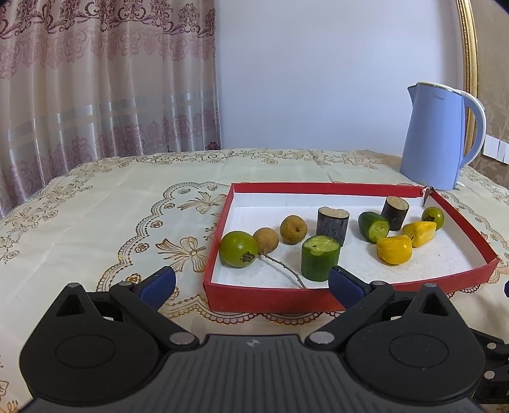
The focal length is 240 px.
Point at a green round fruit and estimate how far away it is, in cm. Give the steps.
Position in the image: (239, 249)
Edges: (219, 249), (258, 249)
Apparent span = 258 - 219 = 39 px
True span ≈ 3.6 cm
Distance = focal length * true span / apparent span = 240 * 3.6 / 39 = 22.2 cm
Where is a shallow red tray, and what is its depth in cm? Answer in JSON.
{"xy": [267, 298], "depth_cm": 16.4}
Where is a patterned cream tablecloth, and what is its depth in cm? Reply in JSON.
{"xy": [95, 222], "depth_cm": 30.0}
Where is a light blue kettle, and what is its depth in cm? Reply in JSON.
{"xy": [440, 137], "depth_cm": 37.1}
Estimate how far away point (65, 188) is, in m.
0.426
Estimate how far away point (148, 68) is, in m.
0.796
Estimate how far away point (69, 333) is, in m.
0.049
